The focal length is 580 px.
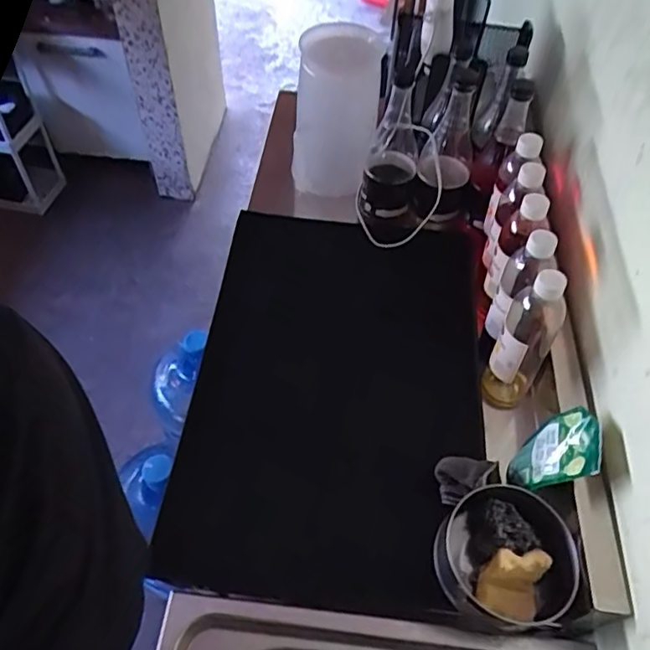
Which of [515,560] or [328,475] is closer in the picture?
[515,560]

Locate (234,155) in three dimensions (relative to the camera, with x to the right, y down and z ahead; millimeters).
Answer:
(-376, -708, 2438)

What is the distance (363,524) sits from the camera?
28.00 inches

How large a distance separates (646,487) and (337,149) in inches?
26.27

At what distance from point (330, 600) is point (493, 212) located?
1.866ft

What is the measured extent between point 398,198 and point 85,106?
4.971ft

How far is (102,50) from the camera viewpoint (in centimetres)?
181.8

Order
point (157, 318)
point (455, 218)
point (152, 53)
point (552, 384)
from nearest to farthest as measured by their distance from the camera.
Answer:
point (552, 384), point (455, 218), point (152, 53), point (157, 318)

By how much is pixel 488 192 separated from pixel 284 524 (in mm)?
560

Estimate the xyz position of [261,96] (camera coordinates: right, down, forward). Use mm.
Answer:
(-273, -986, 2524)

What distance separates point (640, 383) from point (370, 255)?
441mm

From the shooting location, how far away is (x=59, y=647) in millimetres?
247

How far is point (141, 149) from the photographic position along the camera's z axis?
6.825 feet

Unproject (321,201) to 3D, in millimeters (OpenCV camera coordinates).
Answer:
(-7, -221, 1045)

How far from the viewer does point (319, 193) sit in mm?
1043

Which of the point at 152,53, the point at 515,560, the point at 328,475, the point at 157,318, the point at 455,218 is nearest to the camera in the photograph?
the point at 515,560

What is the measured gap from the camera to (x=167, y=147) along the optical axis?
6.616 ft

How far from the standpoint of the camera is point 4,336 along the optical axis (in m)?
0.211

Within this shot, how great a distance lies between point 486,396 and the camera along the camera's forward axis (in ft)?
2.683

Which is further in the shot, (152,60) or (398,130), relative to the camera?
(152,60)

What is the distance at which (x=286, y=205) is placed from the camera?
1092 mm

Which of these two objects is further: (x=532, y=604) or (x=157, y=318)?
(x=157, y=318)

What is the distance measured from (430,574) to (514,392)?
0.291 metres
